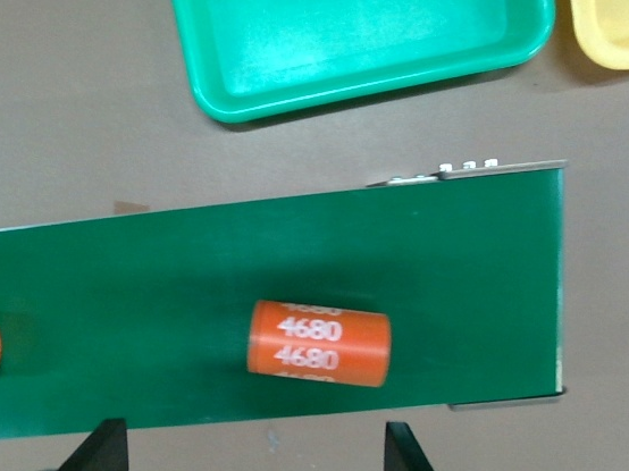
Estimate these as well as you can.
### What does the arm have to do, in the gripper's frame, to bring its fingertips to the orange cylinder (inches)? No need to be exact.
1 inch to the right; 0 inches up; 3 inches forward

